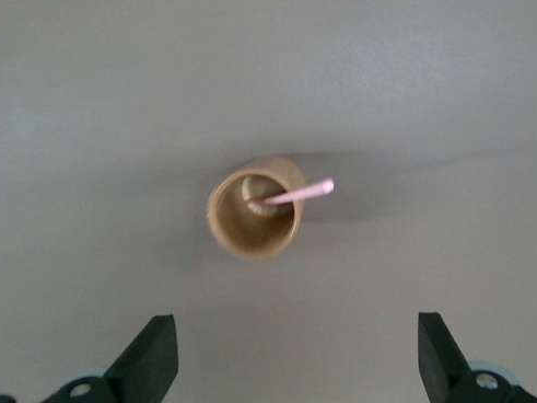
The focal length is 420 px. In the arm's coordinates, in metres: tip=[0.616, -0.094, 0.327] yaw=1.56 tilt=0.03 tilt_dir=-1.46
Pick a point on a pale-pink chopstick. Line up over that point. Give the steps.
Pale-pink chopstick: pixel (301, 192)
Where the gripper would land: (323, 184)
Error right in the image ~ -0.016 m
Error up in the image ~ 0.012 m
Image right, in the arm's axes = (cos(yaw), sin(yaw)) = (cos(1.56), sin(1.56)) = (0.011, 1.000)
Image up, in the arm's axes = (-sin(yaw), cos(yaw)) = (-1.000, 0.011)
Move = error right * image right + error up * image up = -0.016 * (0.011, 1.000) + 0.012 * (-1.000, 0.011) = (-0.012, -0.016) m
Target = tip + move = (0.616, -0.094) + (-0.012, -0.016) = (0.604, -0.110) m
Length of the move = sqrt((-0.012)**2 + (-0.016)**2) = 0.02000 m
Lined up before moving (within 0.02 m)? 0.02000 >= 0.02, so no
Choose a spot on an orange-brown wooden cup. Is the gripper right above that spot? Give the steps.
Orange-brown wooden cup: pixel (254, 215)
Where the gripper would land: (323, 184)
Error right in the image ~ -0.078 m
Error up in the image ~ -0.030 m
Image right, in the arm's axes = (cos(yaw), sin(yaw)) = (cos(1.56), sin(1.56)) = (0.011, 1.000)
Image up, in the arm's axes = (-sin(yaw), cos(yaw)) = (-1.000, 0.011)
Move = error right * image right + error up * image up = -0.078 * (0.011, 1.000) + (-0.030) * (-1.000, 0.011) = (0.029, -0.078) m
Target = tip + move = (0.616, -0.094) + (0.029, -0.078) = (0.645, -0.172) m
Length of the move = sqrt(0.029**2 + (-0.078)**2) = 0.083 m
Lined up (within 0.02 m)? 0.083 >= 0.02, so no
